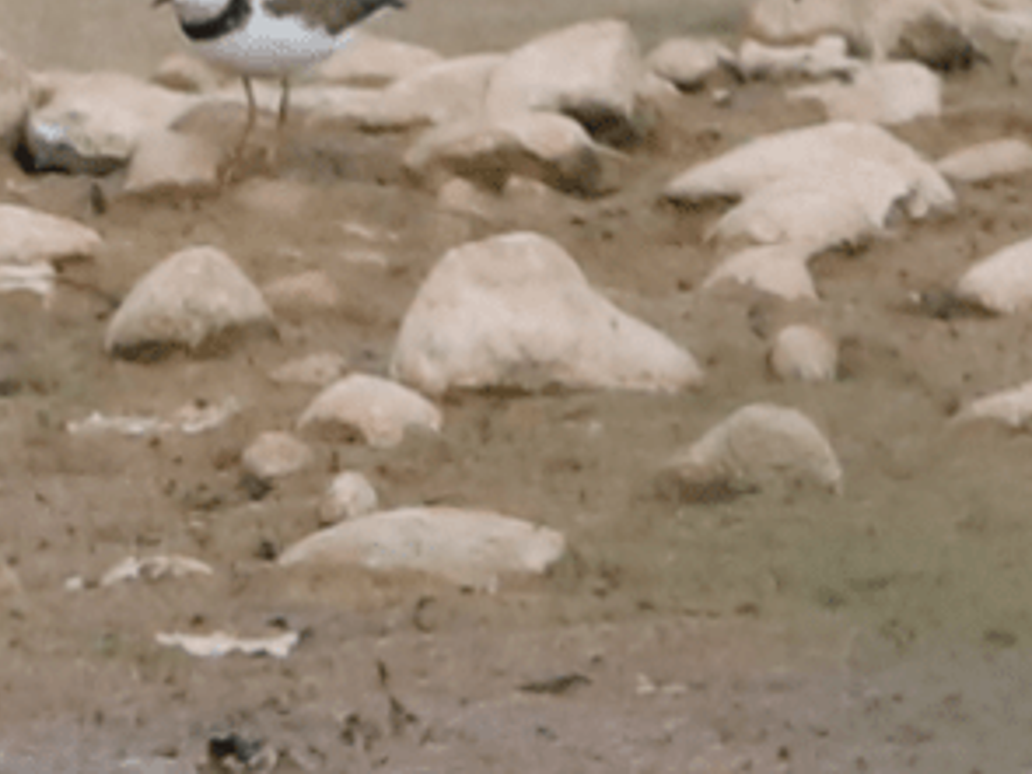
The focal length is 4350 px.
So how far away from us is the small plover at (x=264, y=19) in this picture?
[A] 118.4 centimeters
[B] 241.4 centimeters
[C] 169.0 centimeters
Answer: [B] 241.4 centimeters
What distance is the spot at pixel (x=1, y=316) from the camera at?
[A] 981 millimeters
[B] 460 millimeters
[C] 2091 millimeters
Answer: [C] 2091 millimeters
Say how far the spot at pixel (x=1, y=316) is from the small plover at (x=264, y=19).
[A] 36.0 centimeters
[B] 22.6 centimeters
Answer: [A] 36.0 centimeters
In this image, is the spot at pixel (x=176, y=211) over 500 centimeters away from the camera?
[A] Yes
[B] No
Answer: [B] No
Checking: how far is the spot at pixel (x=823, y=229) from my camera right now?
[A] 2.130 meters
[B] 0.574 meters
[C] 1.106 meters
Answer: [A] 2.130 meters
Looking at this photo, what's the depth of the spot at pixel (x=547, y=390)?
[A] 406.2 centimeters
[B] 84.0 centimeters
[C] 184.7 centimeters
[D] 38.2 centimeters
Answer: [C] 184.7 centimeters
